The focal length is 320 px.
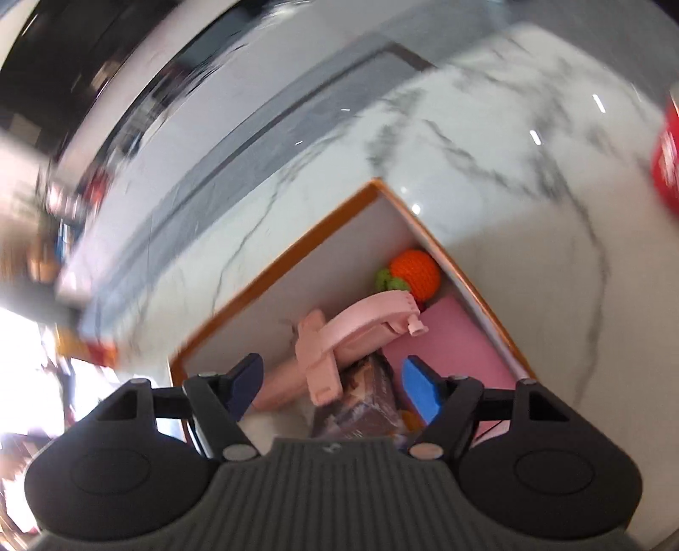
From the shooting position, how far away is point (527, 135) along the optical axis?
0.258m

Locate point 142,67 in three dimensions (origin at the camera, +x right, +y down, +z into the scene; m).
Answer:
(-0.978, -1.112, 1.105)

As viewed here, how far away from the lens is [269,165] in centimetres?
114.0

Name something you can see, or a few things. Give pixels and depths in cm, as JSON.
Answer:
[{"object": "box", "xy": [272, 271], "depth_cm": 21.4}]

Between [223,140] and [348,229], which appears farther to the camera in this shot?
[223,140]

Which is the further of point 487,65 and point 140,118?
point 140,118

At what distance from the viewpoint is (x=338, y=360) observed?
0.234 m

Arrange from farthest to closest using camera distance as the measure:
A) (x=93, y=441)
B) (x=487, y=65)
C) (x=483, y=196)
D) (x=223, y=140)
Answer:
(x=223, y=140), (x=487, y=65), (x=483, y=196), (x=93, y=441)

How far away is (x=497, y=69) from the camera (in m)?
0.298

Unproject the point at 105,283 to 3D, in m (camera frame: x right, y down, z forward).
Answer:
(-1.538, -0.015, 1.740)

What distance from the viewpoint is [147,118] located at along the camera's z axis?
1.312m

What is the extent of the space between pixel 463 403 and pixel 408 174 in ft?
0.940

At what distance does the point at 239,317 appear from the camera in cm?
23.7

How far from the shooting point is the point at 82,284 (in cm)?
185.8

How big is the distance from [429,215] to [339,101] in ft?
3.304

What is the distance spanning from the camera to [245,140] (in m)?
1.309

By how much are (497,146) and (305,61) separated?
1335 millimetres

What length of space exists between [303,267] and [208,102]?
1432 millimetres
